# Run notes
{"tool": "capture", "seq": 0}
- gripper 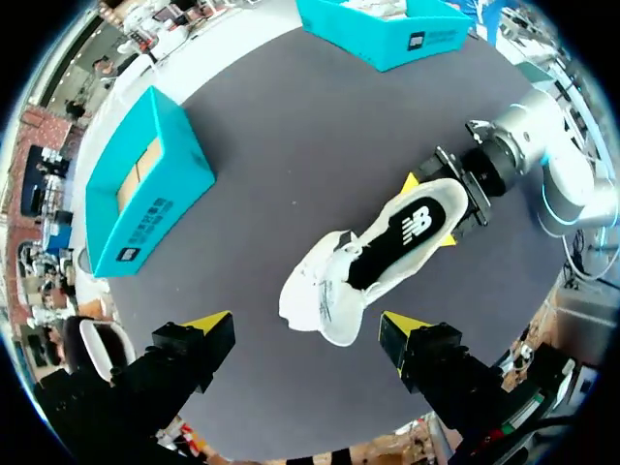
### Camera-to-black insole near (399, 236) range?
264 mm

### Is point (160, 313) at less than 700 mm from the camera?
yes

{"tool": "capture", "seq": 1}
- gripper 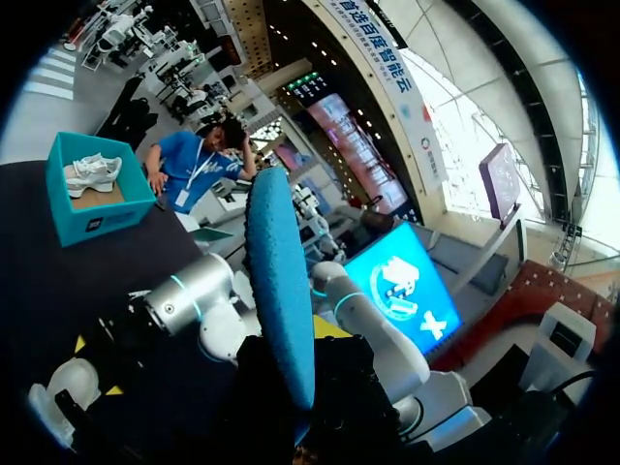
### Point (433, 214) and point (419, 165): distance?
1496 mm

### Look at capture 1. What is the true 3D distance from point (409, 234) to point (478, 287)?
1786 mm

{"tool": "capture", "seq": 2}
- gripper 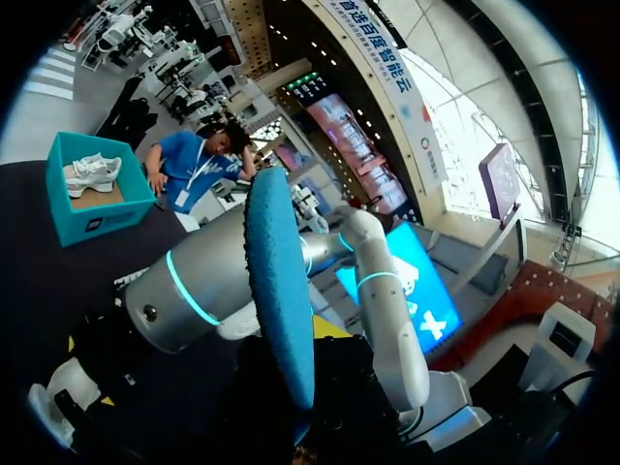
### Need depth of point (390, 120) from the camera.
4384 mm

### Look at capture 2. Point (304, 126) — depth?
5390 mm

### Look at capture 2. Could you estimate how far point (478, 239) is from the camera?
3710 mm

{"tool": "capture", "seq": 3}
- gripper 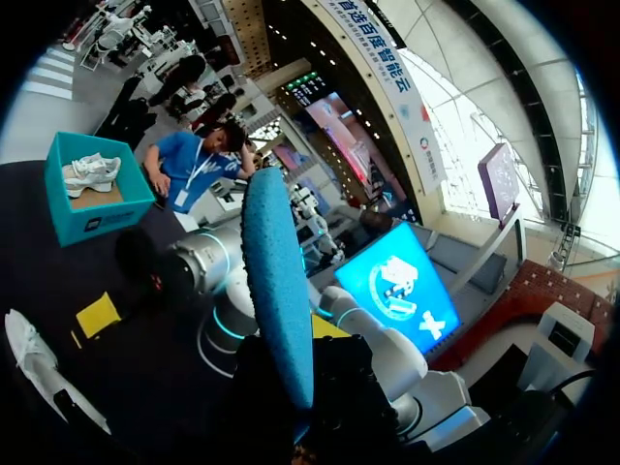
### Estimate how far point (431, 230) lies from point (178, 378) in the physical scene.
4282 mm

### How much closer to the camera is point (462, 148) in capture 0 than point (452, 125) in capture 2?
3472 mm

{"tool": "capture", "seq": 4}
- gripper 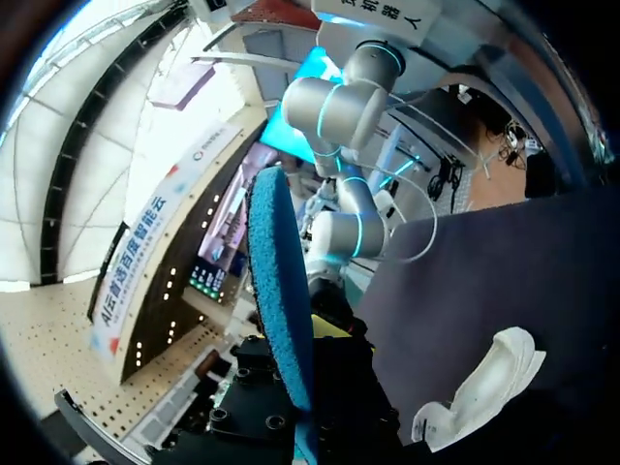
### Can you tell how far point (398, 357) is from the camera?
483 mm

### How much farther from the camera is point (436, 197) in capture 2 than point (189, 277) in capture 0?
4773 mm

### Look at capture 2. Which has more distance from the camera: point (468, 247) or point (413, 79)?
point (413, 79)

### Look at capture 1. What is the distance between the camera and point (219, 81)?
4456 mm

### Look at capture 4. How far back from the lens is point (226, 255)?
6709 mm

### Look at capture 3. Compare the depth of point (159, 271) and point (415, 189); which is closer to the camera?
point (159, 271)

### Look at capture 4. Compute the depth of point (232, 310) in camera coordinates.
6816 mm

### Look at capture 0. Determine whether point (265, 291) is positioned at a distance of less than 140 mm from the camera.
no

